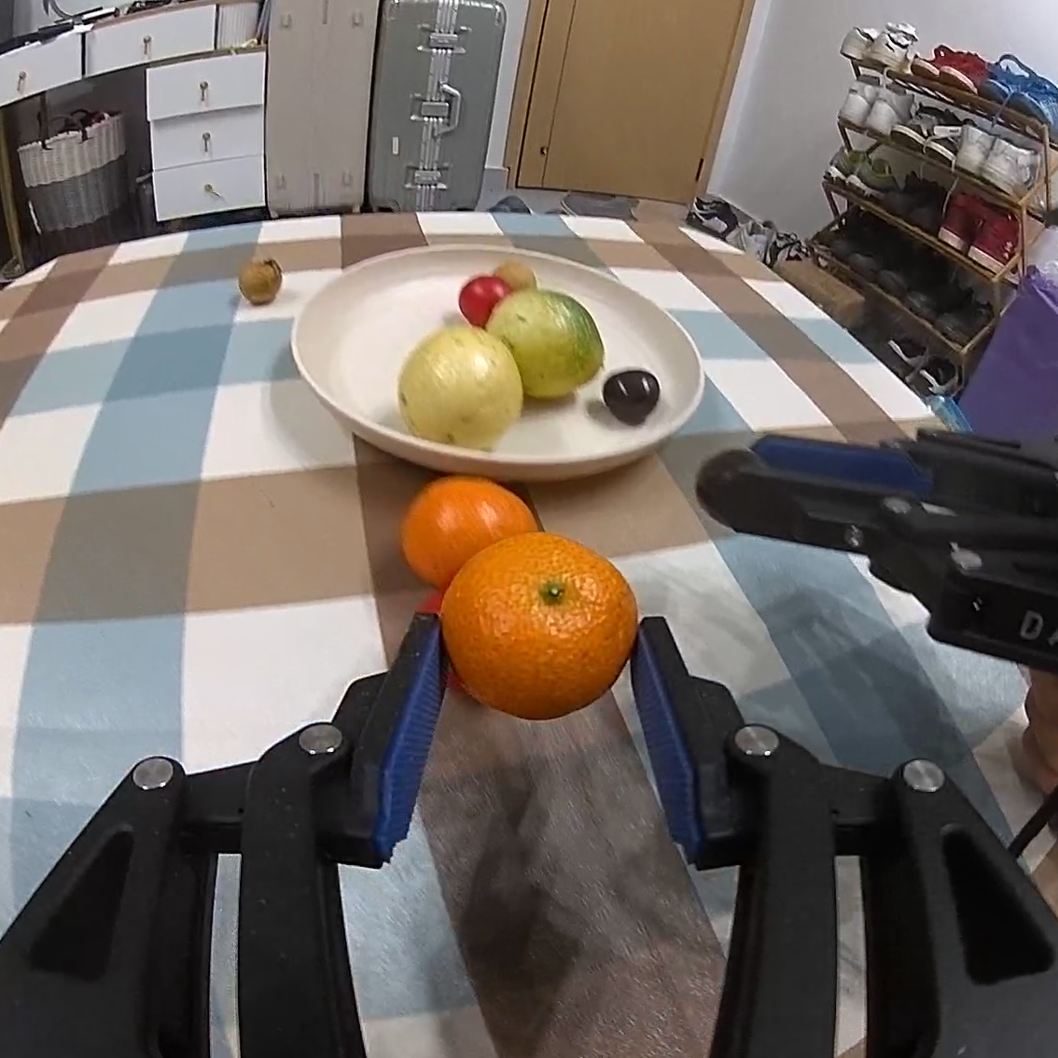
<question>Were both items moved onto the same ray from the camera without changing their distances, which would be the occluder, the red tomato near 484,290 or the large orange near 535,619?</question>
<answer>The large orange.</answer>
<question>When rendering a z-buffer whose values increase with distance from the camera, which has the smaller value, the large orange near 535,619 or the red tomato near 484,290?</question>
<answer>The large orange.</answer>
